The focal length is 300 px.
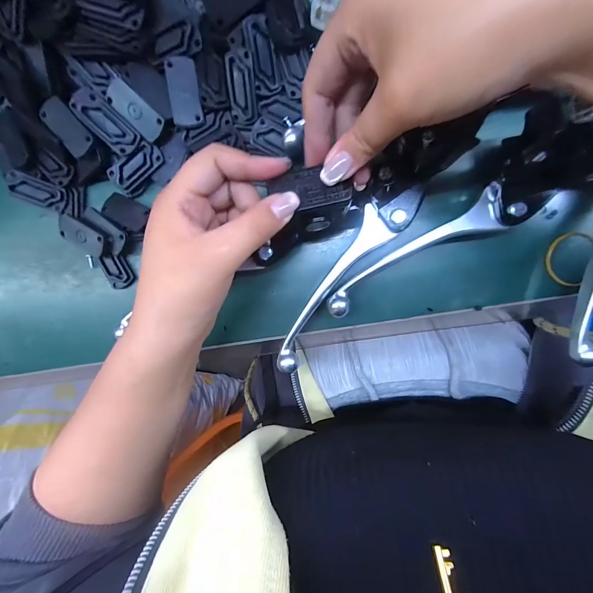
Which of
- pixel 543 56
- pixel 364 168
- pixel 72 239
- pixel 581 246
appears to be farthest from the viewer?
pixel 72 239

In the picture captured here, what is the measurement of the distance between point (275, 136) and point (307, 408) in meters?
0.247

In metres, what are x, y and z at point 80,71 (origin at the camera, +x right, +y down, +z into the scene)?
(-0.169, -0.175, 0.233)

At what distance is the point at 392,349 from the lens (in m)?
0.278

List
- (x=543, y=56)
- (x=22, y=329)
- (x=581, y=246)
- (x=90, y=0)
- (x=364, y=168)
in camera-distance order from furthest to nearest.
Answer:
(x=22, y=329)
(x=581, y=246)
(x=90, y=0)
(x=364, y=168)
(x=543, y=56)

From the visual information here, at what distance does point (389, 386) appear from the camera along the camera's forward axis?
263mm

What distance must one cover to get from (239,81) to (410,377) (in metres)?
0.278

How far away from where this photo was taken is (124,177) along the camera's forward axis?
0.829 feet

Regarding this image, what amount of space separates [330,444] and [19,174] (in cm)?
36.0

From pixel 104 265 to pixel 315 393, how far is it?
0.233 meters

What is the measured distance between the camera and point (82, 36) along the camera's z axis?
0.216 m

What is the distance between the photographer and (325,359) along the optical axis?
1.005 ft

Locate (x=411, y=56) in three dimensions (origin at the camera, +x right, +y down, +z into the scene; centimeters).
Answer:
(4.6, -9.6, 11.9)

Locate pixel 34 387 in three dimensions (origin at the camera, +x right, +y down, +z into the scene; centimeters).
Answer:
(-52.7, 18.3, 60.0)

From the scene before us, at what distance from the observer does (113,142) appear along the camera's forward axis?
24.3cm

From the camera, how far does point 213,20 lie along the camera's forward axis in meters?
0.223

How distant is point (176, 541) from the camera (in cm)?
14.7

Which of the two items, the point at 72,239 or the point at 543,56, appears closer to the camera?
the point at 543,56

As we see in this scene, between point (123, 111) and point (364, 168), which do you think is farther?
point (123, 111)

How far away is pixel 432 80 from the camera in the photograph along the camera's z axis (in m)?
0.119

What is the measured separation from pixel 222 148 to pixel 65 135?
15.9cm

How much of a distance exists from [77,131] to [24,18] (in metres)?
0.073

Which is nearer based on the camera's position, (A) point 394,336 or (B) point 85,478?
(B) point 85,478
